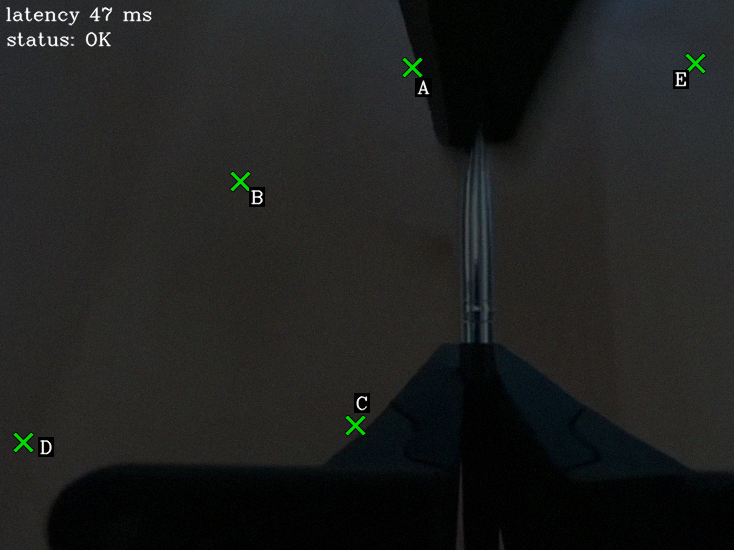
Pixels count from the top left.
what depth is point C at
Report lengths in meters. 0.122 m.
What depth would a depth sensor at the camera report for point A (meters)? 0.166 m.
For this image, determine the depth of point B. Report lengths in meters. 0.146 m.
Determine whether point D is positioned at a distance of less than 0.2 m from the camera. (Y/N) Y.
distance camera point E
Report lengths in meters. 0.179 m.
